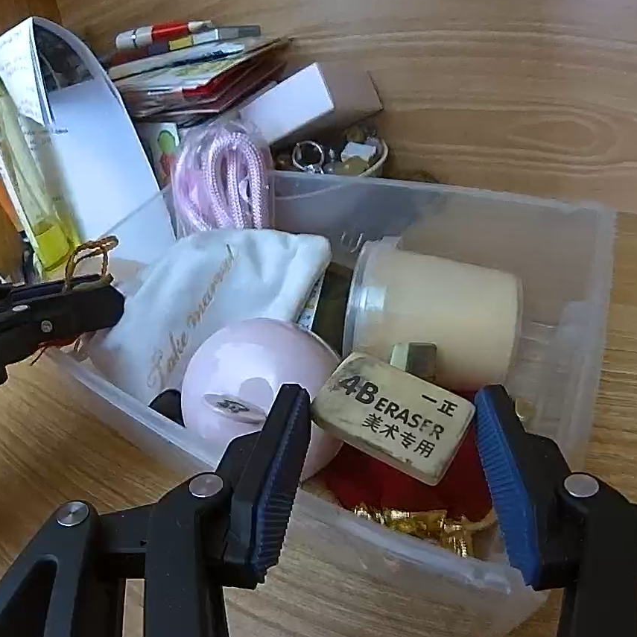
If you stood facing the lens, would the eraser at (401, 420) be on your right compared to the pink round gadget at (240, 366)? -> No.
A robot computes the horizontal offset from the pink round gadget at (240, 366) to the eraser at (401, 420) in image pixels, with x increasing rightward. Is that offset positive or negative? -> Positive.
